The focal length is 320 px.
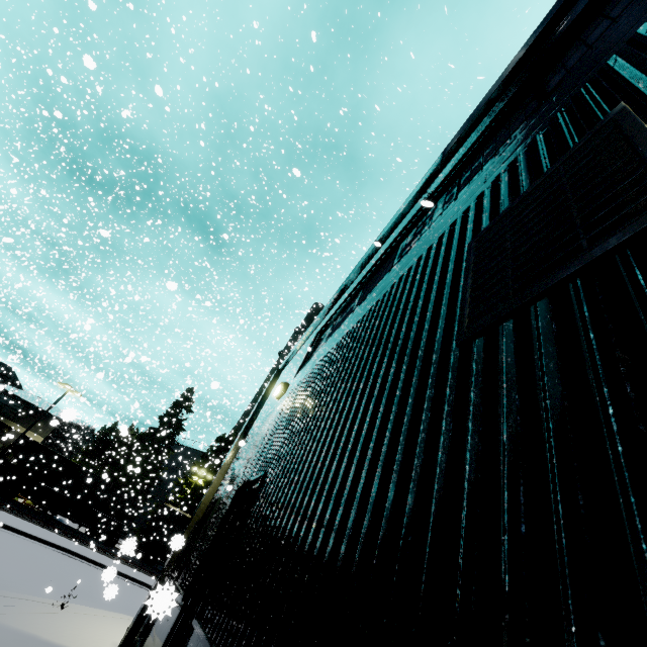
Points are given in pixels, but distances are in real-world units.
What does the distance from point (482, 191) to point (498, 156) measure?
0.47 meters

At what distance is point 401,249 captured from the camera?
531cm

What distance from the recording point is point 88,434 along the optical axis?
4581 centimetres

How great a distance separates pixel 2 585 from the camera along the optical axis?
9.16 meters

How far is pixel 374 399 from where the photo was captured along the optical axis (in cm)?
235

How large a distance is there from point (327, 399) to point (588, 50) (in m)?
4.04

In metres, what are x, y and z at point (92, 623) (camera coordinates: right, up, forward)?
(-6.25, -8.11, 8.75)

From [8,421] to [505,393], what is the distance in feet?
157

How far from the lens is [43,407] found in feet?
122

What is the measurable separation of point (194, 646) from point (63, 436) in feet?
156

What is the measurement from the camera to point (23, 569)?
11711mm

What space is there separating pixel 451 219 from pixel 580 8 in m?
2.52

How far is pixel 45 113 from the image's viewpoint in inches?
336

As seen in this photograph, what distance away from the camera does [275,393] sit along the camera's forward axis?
24.2 feet

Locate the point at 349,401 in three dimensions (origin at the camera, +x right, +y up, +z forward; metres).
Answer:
(0.23, -0.69, 2.84)

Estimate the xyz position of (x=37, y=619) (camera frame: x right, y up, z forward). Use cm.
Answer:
(-638, -661, 723)

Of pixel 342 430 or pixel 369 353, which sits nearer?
pixel 342 430

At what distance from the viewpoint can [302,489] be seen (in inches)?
104

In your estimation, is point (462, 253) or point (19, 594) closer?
point (462, 253)

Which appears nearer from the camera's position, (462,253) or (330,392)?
(462,253)

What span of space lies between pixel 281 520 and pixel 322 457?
65 cm

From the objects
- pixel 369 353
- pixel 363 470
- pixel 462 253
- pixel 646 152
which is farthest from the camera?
pixel 369 353

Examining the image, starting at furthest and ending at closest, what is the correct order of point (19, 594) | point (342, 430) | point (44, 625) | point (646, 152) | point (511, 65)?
point (19, 594) → point (44, 625) → point (511, 65) → point (342, 430) → point (646, 152)
